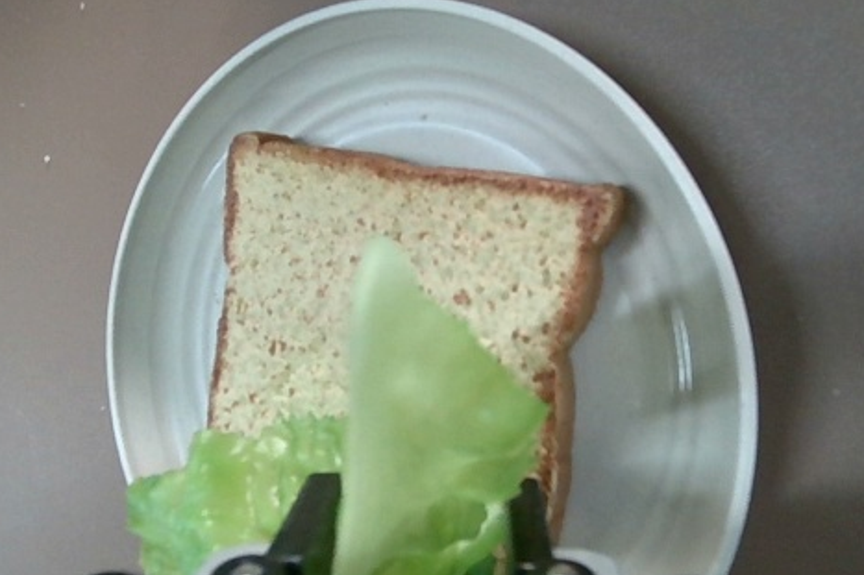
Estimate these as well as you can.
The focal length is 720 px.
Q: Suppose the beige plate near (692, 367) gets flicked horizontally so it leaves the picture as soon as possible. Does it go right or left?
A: right
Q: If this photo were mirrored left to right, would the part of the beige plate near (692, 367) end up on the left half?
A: yes
